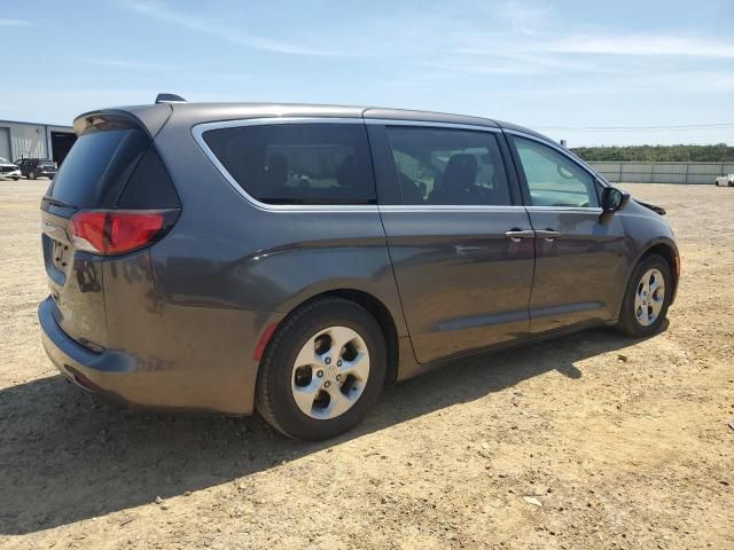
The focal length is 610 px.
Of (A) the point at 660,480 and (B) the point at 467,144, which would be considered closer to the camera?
(A) the point at 660,480

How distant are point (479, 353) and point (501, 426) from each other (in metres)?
0.67

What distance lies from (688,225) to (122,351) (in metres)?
14.9

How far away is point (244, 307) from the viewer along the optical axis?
9.61 feet

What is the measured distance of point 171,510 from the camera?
2719 millimetres

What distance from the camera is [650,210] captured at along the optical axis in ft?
17.6

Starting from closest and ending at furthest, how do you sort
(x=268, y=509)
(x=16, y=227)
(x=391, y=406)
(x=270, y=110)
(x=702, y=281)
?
(x=268, y=509) → (x=270, y=110) → (x=391, y=406) → (x=702, y=281) → (x=16, y=227)

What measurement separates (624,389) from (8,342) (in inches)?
185

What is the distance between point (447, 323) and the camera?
3789 millimetres

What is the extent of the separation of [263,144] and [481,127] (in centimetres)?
175

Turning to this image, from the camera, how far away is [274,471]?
120 inches

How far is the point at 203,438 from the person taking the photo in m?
3.40

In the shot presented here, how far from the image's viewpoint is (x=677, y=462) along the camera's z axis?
3168mm

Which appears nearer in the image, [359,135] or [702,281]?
[359,135]

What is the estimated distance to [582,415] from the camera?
3721mm

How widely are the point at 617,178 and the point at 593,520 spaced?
56.8m

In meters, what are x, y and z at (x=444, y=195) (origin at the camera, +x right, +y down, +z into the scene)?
(0.49, -0.50, 3.85)

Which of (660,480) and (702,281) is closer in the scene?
(660,480)

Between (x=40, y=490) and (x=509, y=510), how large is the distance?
2177mm

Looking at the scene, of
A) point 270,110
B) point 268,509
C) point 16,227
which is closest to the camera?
point 268,509

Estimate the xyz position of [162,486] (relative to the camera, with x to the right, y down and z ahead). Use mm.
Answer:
(-981, 1014, 2918)

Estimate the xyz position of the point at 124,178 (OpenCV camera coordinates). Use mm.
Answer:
(-1146, -458, 2877)

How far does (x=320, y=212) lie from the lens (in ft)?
10.6
